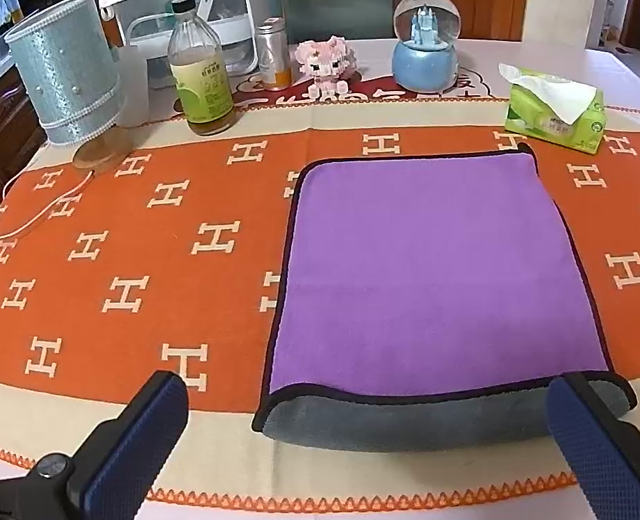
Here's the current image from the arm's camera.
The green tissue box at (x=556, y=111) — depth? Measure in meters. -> 0.437 m
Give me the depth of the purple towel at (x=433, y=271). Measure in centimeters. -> 38.8 cm
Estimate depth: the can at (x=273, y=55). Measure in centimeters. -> 60.8 cm
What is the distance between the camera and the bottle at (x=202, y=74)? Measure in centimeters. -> 50.8 cm
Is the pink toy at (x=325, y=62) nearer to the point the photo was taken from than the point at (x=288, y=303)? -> nope
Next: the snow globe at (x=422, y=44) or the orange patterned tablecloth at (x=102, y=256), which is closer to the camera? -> the orange patterned tablecloth
